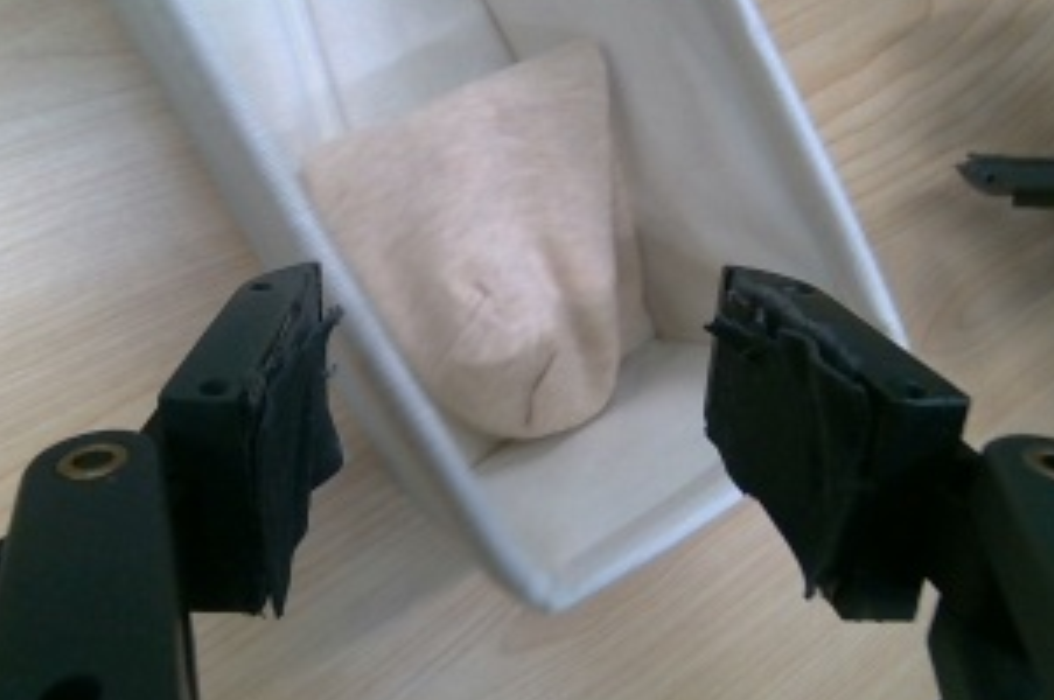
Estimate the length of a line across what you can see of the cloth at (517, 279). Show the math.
Physical size ≈ 9.6 cm
Opposite edges: (444, 96), (575, 424)
Apparent size = sqrt((575 - 444)^2 + (424 - 96)^2) = 353 px
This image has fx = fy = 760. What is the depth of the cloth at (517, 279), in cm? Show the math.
Distance from the camera = focal length * physical size / apparent size = 760 * 9.6 / 353 = 20.7 cm
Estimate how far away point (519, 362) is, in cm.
20.2
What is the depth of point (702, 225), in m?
0.204
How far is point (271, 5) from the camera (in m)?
0.219
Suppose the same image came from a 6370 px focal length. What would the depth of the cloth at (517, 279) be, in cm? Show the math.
Distance from the camera = focal length * physical size / apparent size = 6370 * 9.6 / 353 = 173.2 cm
